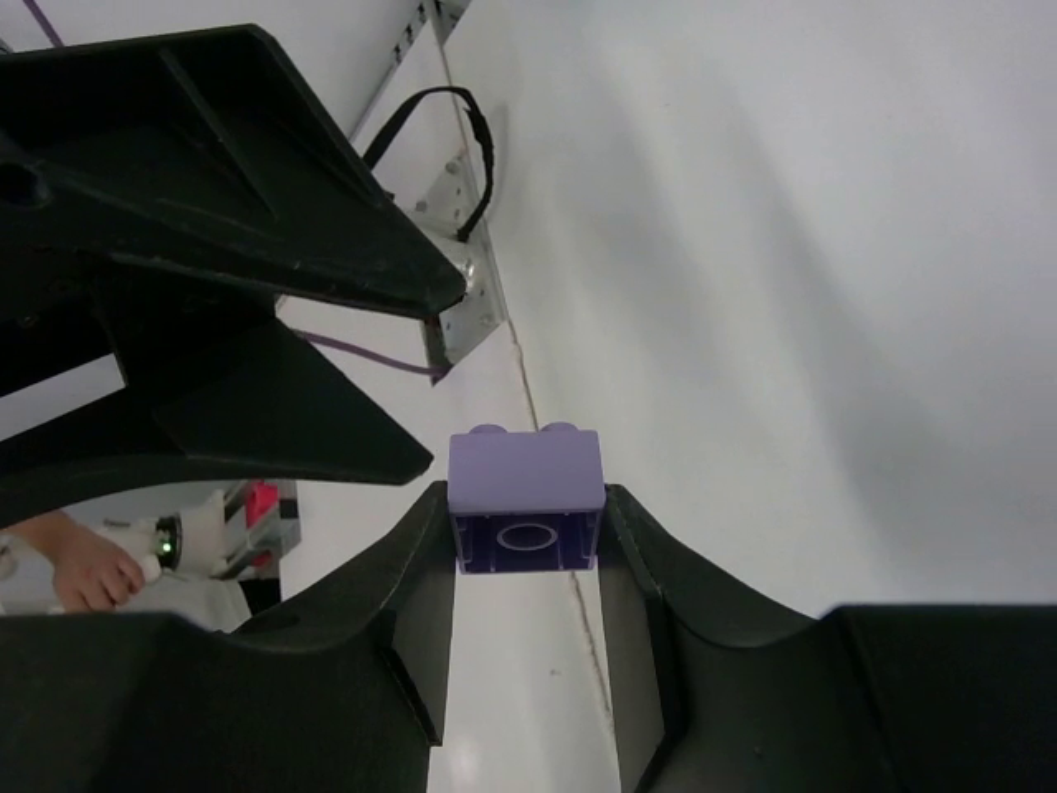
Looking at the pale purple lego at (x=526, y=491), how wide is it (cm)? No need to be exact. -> 3 cm
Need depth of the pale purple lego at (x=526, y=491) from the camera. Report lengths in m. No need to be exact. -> 0.13 m
